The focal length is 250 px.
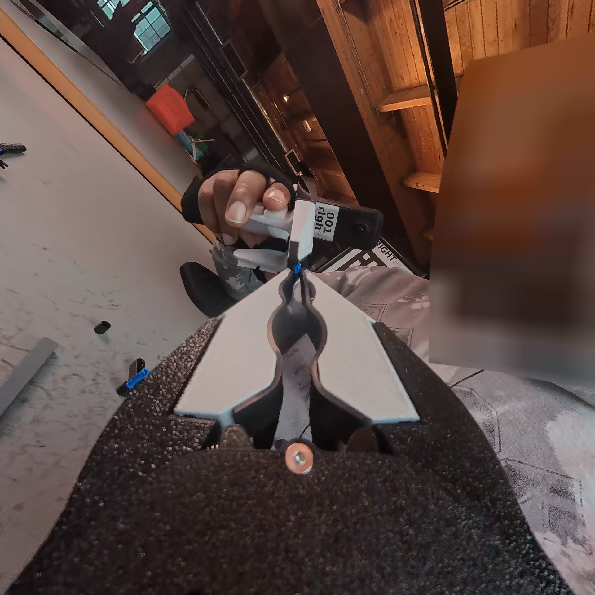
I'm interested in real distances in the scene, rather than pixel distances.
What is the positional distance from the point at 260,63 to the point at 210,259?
6.01 metres

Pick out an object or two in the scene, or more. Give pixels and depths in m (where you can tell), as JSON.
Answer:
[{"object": "small black connector", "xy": [102, 328], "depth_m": 0.191}, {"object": "blue pin", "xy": [136, 379]}]

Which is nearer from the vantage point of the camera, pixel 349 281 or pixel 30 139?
pixel 30 139

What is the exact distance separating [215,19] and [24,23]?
17.733ft

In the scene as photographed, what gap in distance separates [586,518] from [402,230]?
5091 millimetres

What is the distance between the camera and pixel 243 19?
4.02 meters

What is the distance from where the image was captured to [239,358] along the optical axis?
3.13 inches

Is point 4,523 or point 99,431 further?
point 99,431

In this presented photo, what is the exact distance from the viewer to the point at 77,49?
790 mm

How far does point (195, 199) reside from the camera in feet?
0.77

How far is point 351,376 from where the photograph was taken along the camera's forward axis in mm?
74

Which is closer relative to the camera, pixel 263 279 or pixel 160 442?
pixel 160 442

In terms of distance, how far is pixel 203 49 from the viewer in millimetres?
4180

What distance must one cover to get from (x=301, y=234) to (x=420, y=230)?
5.40 m

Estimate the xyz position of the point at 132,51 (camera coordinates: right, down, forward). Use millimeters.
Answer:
(-2261, -3369, 3420)

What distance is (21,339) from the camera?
0.15 m

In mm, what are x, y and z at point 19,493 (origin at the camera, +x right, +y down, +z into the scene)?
(-118, 83, 106)

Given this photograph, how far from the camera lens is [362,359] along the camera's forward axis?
8.0 centimetres
